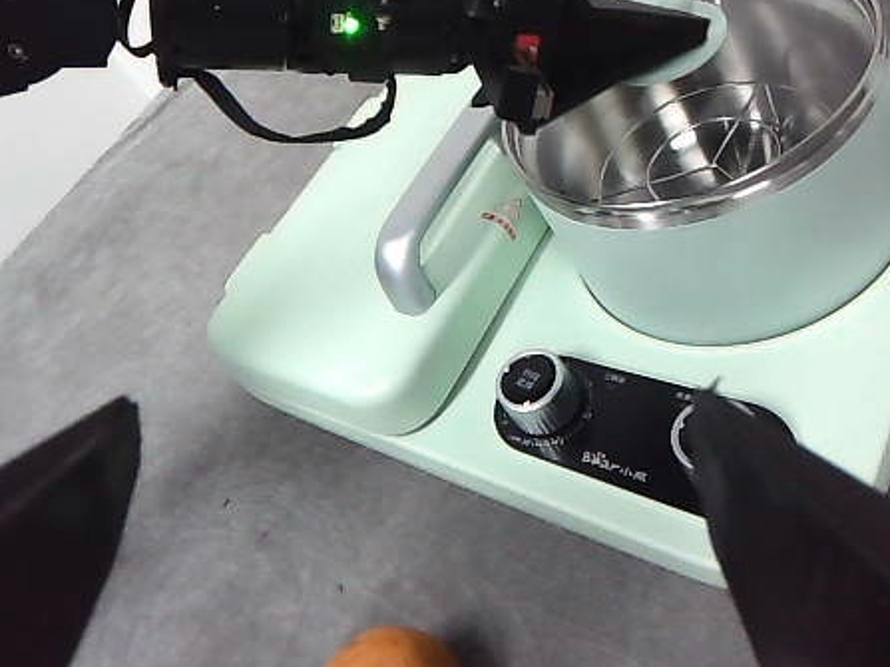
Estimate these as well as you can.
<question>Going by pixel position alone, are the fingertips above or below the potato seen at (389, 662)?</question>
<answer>above</answer>
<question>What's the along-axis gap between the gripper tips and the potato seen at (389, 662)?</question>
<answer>approximately 173 mm</answer>
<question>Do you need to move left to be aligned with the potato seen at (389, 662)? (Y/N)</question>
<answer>Y</answer>
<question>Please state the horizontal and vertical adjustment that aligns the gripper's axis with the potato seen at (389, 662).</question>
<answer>left: 11 mm, down: 235 mm</answer>
